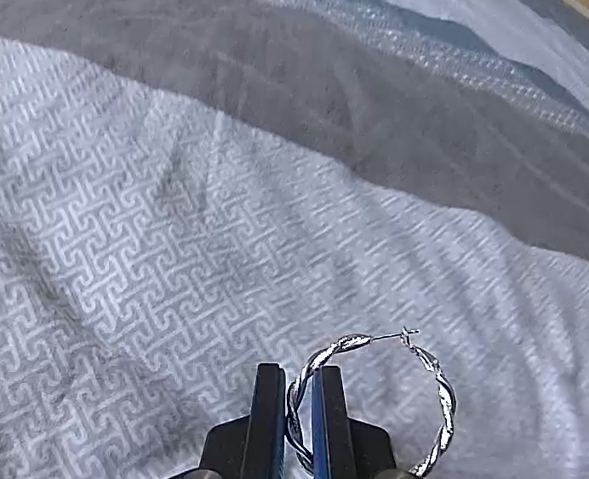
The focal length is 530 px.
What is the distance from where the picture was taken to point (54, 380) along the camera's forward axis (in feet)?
0.41

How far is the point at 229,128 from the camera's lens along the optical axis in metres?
0.22

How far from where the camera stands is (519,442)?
176 mm

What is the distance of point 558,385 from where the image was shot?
201 mm

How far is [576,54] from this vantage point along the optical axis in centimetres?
65.4

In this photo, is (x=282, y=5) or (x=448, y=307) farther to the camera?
(x=282, y=5)

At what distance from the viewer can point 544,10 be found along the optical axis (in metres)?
0.77

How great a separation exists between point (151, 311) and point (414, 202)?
0.462ft

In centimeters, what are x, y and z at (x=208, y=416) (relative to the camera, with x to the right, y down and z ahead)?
(-2.4, 4.9, 13.9)

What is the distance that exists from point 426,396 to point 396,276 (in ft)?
0.17

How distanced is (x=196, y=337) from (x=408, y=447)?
76 mm

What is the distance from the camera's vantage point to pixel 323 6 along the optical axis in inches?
13.93

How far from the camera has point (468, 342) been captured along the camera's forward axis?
0.645ft

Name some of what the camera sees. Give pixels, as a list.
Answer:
- twisted silver hoop earring (436,402)

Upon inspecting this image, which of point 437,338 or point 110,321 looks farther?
point 437,338

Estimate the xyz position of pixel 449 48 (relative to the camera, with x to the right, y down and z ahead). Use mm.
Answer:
(126, -156, 396)

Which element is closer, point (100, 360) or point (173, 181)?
point (100, 360)

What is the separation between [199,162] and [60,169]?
0.179ft
